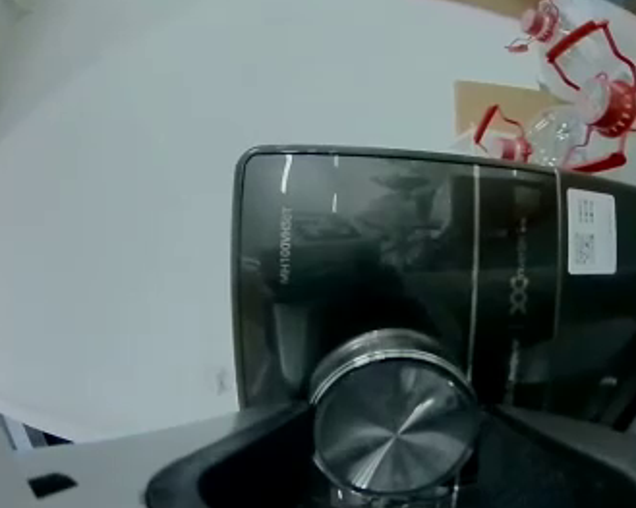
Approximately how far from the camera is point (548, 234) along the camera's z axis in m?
0.093

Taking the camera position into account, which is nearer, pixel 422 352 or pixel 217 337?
pixel 422 352

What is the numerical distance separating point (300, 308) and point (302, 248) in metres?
0.022

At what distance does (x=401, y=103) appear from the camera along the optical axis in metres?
0.789

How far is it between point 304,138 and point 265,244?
2.564ft

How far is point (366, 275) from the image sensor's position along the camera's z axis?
0.105 metres

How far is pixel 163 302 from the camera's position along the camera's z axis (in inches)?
35.73

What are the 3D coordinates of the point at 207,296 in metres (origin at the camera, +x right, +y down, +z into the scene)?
(-0.339, 0.126, 0.894)

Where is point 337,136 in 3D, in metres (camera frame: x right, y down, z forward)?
(0.046, -0.339, 0.813)

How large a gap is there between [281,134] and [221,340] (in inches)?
25.44

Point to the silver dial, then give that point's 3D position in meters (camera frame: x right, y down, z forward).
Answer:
(387, 425), at (0.021, 0.058, 0.086)

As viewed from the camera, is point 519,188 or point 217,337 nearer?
point 519,188

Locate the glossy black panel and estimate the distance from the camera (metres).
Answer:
(520, 273), 0.095 metres

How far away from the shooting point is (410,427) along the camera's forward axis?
85mm

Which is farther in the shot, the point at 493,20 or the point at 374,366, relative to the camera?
the point at 493,20

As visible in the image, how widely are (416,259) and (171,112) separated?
986 millimetres

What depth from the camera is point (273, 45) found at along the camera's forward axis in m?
0.799

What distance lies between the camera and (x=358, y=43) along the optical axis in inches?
30.67

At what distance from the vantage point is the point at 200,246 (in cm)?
87.7
